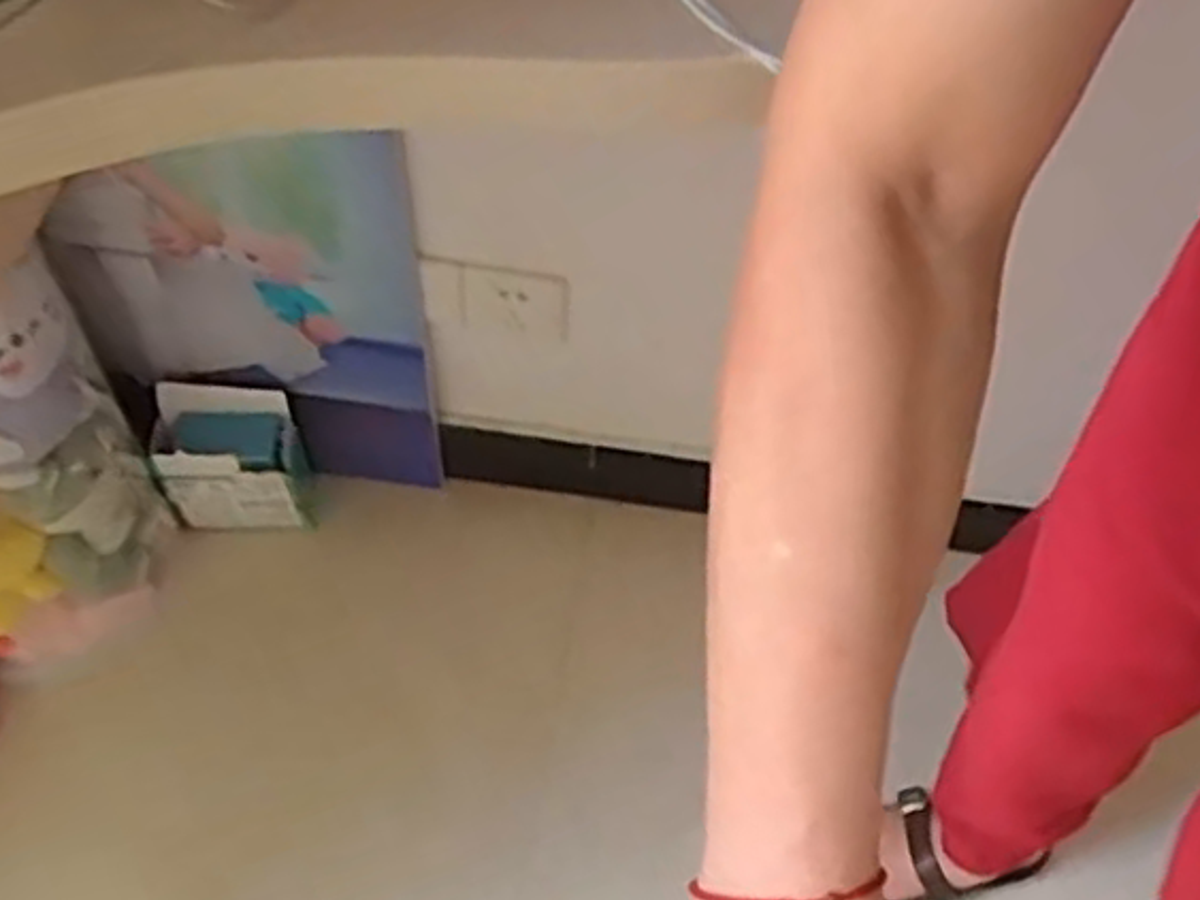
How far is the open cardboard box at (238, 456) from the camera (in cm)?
117.2
